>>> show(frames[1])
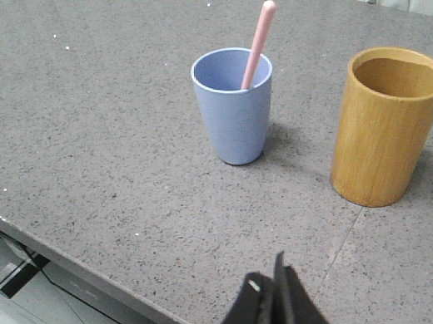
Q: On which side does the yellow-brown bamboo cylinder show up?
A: right
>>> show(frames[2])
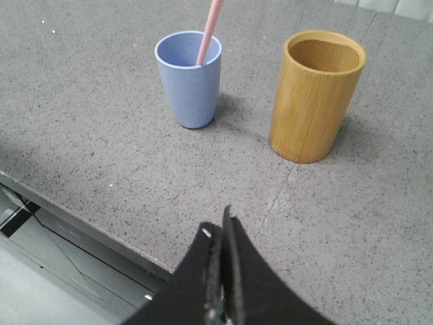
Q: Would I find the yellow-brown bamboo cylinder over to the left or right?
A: right
